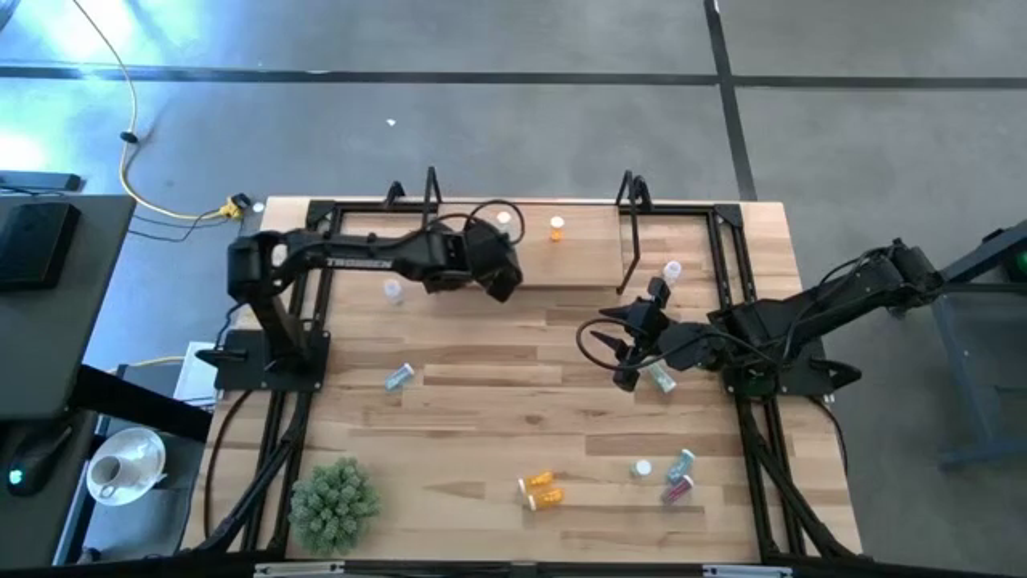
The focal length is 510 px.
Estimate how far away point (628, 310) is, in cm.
81.7
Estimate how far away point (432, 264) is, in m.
0.755
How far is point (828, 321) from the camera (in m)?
0.818
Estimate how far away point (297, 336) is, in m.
0.905
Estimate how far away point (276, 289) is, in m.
0.691
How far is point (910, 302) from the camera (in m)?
0.700
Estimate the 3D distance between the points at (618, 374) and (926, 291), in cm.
43.5
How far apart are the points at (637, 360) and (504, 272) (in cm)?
28.5
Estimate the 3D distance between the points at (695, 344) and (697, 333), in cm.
1.5
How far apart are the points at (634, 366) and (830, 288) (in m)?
0.285
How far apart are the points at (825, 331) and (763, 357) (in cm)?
20.7
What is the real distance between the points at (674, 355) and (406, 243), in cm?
41.0
